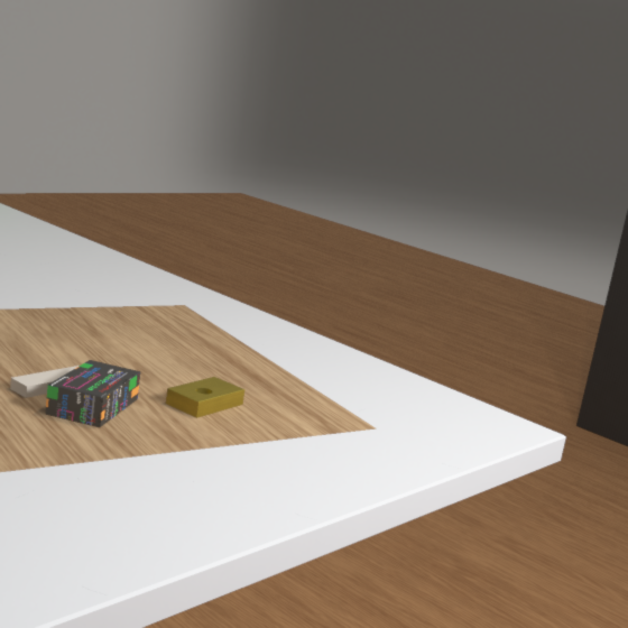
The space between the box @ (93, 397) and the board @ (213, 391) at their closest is 2.6 centimeters.
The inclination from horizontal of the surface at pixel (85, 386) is 1 deg.
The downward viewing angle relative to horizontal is 15 deg.
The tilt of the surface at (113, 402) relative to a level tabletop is 90 deg.
